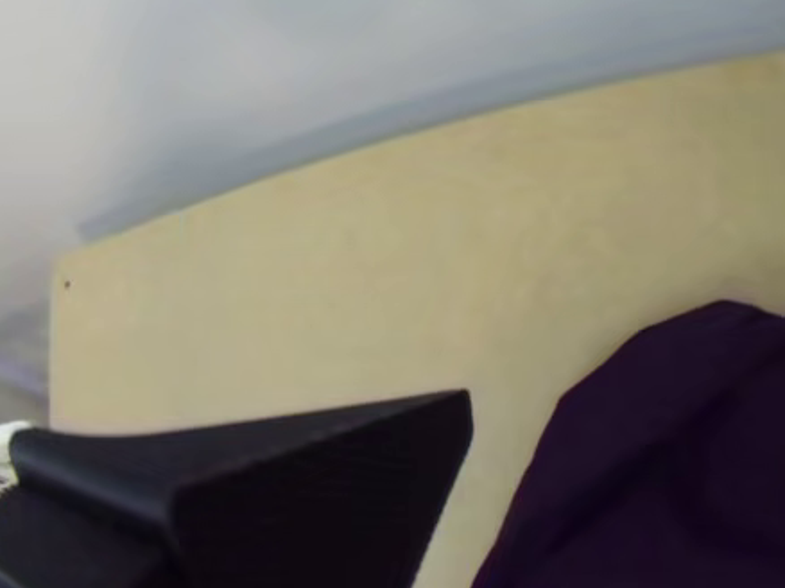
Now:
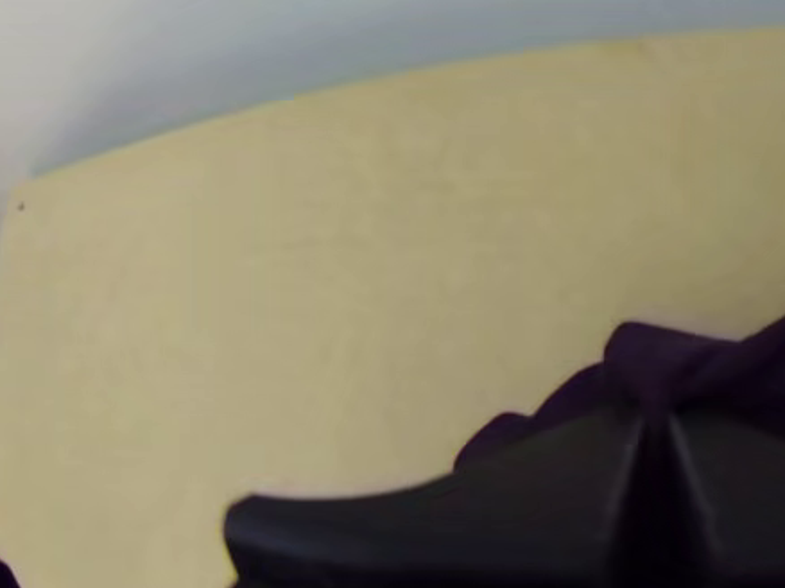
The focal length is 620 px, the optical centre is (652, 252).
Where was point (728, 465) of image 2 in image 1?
on the gripper
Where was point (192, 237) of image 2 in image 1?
[255, 336]
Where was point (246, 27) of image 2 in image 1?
[285, 68]
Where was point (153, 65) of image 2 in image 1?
[183, 118]
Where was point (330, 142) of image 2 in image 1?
[401, 213]
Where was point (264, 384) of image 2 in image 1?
hidden
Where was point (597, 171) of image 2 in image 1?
[725, 250]
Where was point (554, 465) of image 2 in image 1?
on the gripper
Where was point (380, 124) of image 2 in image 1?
[460, 188]
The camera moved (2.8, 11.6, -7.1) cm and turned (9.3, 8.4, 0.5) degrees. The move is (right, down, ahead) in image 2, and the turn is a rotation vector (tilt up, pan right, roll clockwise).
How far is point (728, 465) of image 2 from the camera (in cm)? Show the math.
In image 1: it moves with the camera, so can't triangulate
Depth: about 6.7 cm
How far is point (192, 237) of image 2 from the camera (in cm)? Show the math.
In image 1: (255, 336)
Lens distortion: too large to triangulate
Depth: about 34.9 cm
